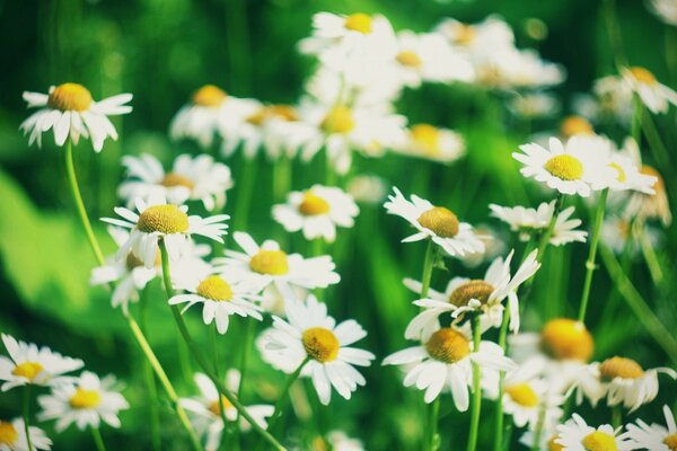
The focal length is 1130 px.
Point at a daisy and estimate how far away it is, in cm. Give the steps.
Position in the image: (448, 364)
Opposite edges: (384, 364), (510, 360)
Size in pixels = √((510 - 384)² + (364 - 360)²) = 126 px
Actual size ≈ 4.3 cm
Depth = focal length · actual size / size in pixels = 1130 · 4.3 / 126 = 38.6 cm
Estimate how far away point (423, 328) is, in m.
0.39
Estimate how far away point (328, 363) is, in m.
0.40
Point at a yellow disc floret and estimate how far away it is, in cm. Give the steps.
Position in the image: (163, 220)
Opposite edges: (139, 220), (187, 220)
Size in pixels = 187 - 139 = 48 px
Actual size ≈ 1.7 cm
Depth = focal length · actual size / size in pixels = 1130 · 1.7 / 48 = 40.0 cm
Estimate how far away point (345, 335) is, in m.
0.41
